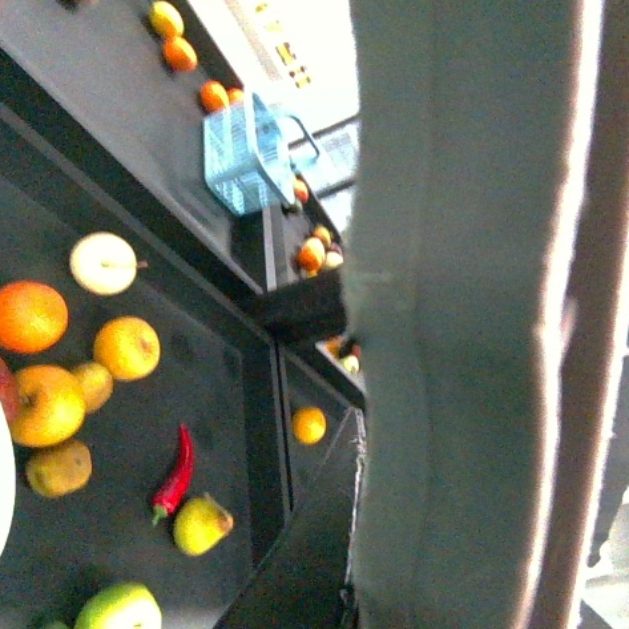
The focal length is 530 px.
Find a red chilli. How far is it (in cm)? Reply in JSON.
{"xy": [168, 496], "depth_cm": 68.0}
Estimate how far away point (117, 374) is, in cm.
66.7
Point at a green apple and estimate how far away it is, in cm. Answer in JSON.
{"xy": [124, 605], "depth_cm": 52.3}
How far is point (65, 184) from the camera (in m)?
0.661
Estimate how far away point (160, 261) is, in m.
0.799
